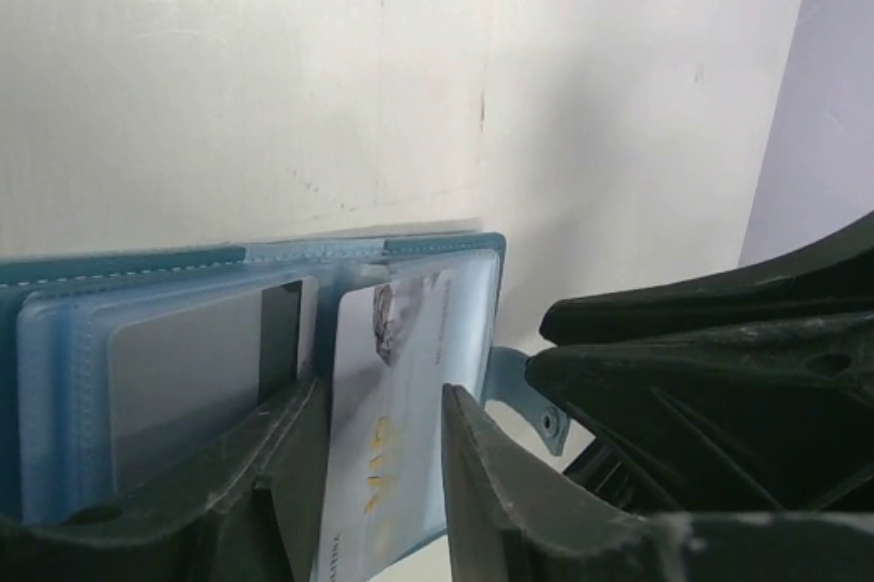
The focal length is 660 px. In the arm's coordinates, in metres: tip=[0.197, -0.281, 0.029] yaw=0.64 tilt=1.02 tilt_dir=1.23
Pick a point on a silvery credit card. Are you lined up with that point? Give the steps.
Silvery credit card: at (391, 321)
Spot straight below the gripper: (341, 372)
Gap right in the image ≈ 0.020 m
Gap up in the image ≈ 0.006 m
Image right, in the arm's axes = (cos(yaw), sin(yaw)) = (cos(0.64), sin(0.64)) = (0.802, 0.597)
Image up, in the arm's axes = (-sin(yaw), cos(yaw)) = (-0.597, 0.802)
Move = gap right * image right + gap up * image up = 0.020 * (0.802, 0.597) + 0.006 * (-0.597, 0.802) = (0.012, 0.017) m
Goal = tip + move = (0.197, -0.281) + (0.012, 0.017) = (0.209, -0.264) m
Length of the move = sqrt(0.012^2 + 0.017^2) = 0.021 m
Lined up (within 0.02 m)? 0.021 >= 0.02, so no
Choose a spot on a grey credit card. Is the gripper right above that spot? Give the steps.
Grey credit card: at (191, 370)
Spot straight below the gripper: (341, 372)
Gap right in the image ≈ -0.037 m
Gap up in the image ≈ 0.015 m
Image right, in the arm's axes = (cos(yaw), sin(yaw)) = (cos(0.64), sin(0.64)) = (0.802, 0.597)
Image up, in the arm's axes = (-sin(yaw), cos(yaw)) = (-0.597, 0.802)
Move = gap right * image right + gap up * image up = -0.037 * (0.802, 0.597) + 0.015 * (-0.597, 0.802) = (-0.039, -0.010) m
Goal = tip + move = (0.197, -0.281) + (-0.039, -0.010) = (0.158, -0.291) m
Length of the move = sqrt((-0.039)^2 + (-0.010)^2) = 0.040 m
Lined up (within 0.02 m)? 0.040 >= 0.02, so no
